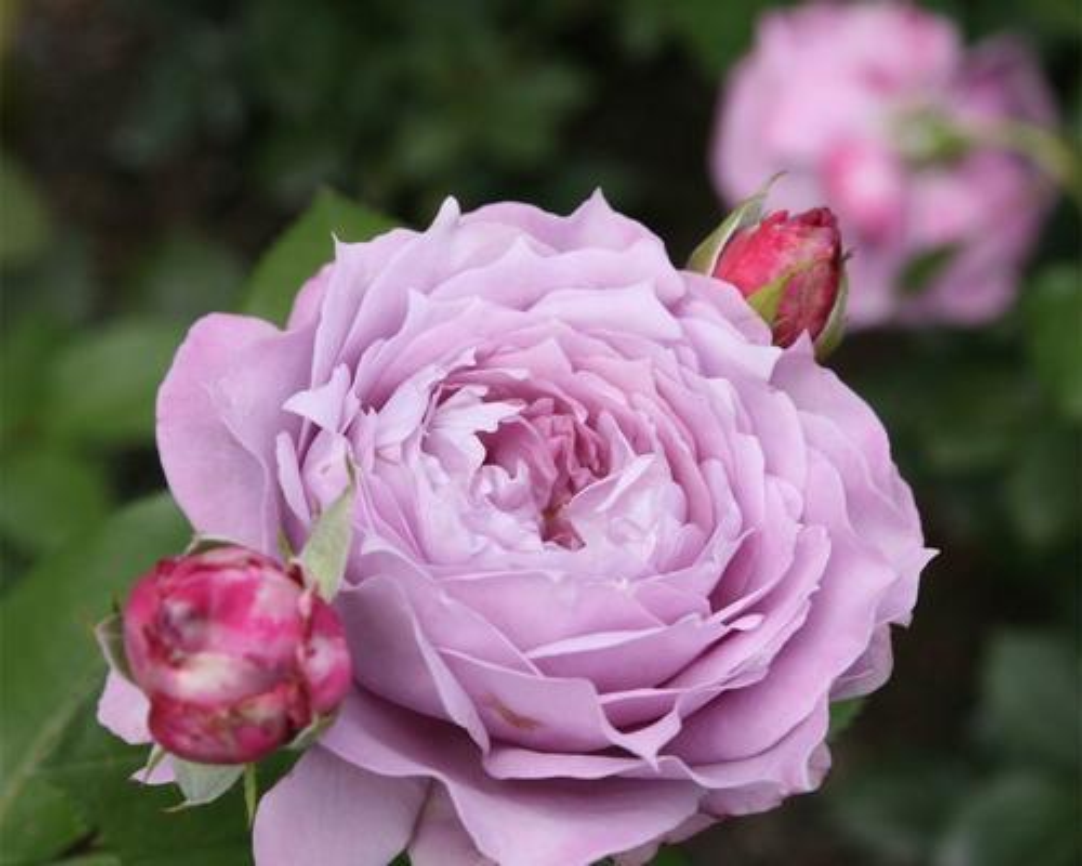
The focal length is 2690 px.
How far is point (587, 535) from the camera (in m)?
0.265
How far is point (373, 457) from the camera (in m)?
0.261
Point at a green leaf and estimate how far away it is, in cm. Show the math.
Pixel: (306, 252)
Edges: (245, 310), (358, 204)
Size in the image = sqrt((358 - 245)^2 + (310 - 204)^2) = 155 px
True size ≈ 2.0 cm
Depth = focal length * true size / size in the image = 2690 * 2.0 / 155 = 34.7 cm
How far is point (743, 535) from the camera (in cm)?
26.3
